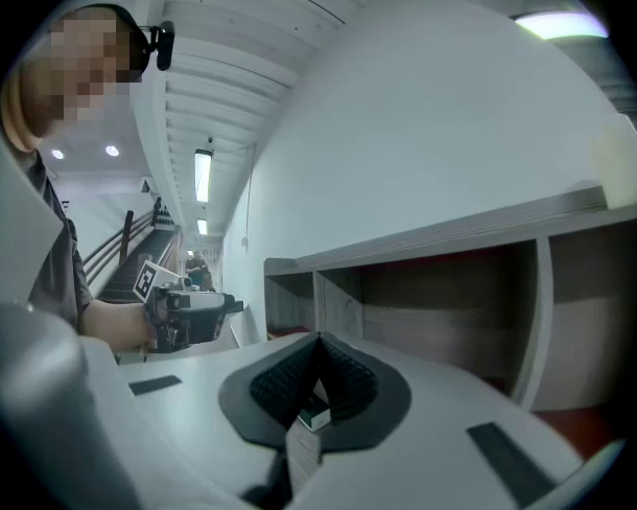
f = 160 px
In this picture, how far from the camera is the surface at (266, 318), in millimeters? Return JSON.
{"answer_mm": 531}
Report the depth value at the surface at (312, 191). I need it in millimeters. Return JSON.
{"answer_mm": 587}
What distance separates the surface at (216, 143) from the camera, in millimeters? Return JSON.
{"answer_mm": 1533}
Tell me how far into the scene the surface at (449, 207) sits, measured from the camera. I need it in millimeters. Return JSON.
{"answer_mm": 228}
